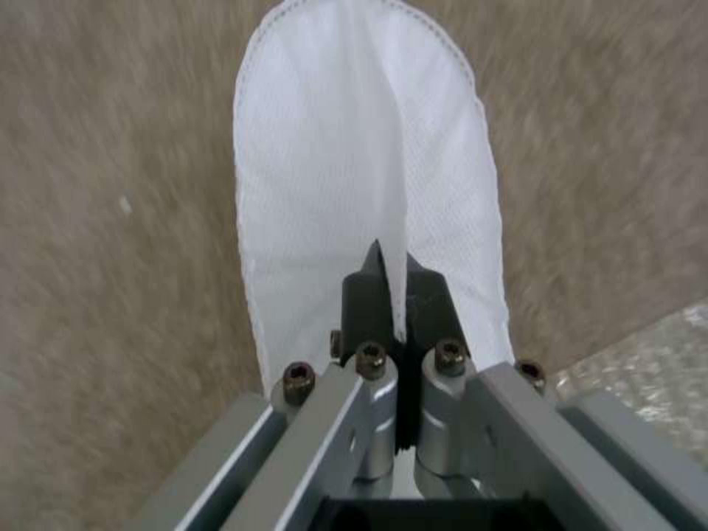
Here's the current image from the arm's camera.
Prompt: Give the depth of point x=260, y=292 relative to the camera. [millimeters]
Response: 156 millimeters

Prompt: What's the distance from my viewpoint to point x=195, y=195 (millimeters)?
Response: 187 millimeters

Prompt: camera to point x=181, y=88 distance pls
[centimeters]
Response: 20.0 centimeters

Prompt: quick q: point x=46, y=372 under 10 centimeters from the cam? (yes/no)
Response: No

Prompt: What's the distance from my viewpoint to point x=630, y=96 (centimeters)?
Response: 18.4 centimeters

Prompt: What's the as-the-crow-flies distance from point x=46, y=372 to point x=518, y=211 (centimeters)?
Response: 23.8 centimeters

